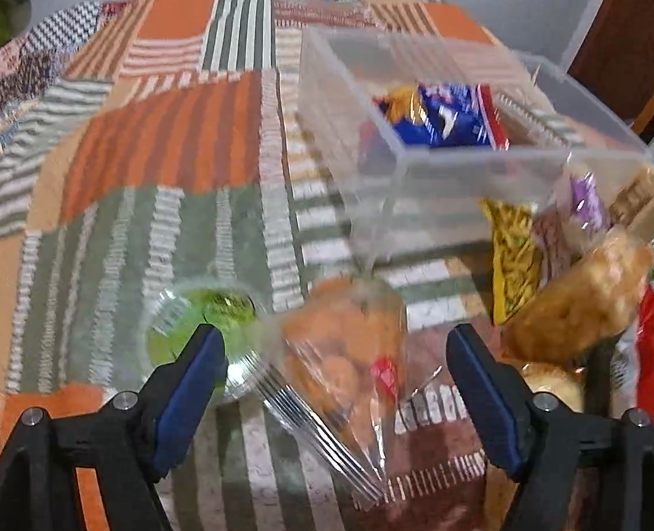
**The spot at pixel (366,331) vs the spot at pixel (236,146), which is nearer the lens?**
the spot at pixel (366,331)

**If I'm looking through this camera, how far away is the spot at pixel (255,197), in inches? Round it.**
about 9 inches

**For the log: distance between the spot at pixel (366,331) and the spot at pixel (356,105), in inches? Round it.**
about 4 inches

